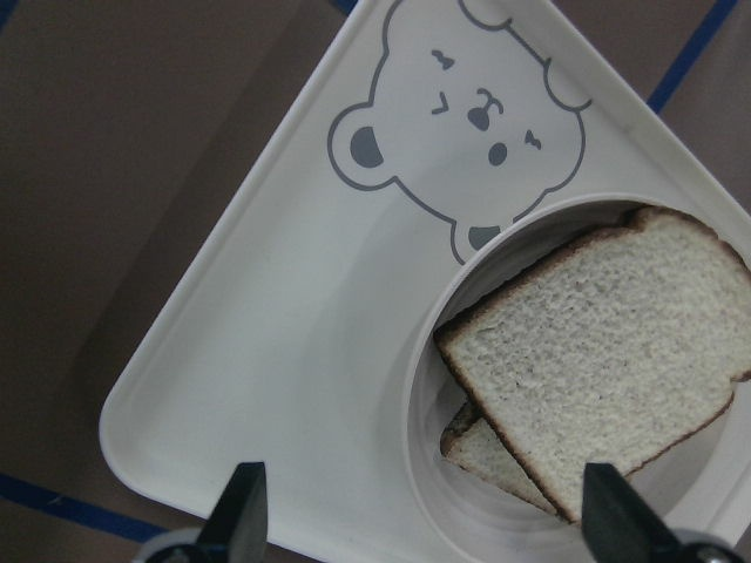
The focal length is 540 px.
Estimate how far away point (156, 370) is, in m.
0.226
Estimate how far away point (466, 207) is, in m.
0.256
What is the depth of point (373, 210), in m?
0.242
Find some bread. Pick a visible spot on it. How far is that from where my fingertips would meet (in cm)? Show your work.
Where the fingertips would meet: pixel (420, 478), depth ≈ 16.0 cm
Bread: pixel (608, 352), depth ≈ 24.7 cm
Forward = object depth − fingertip depth = 24.7 − 16.0 = 8.7 cm
Right of the fingertips ≈ 9.2 cm
Down from the fingertips ≈ -2.6 cm
Distance = √(forward² + right² + down²) = √(8.7² + 9.2² + (-2.6)²) = 12.9 cm
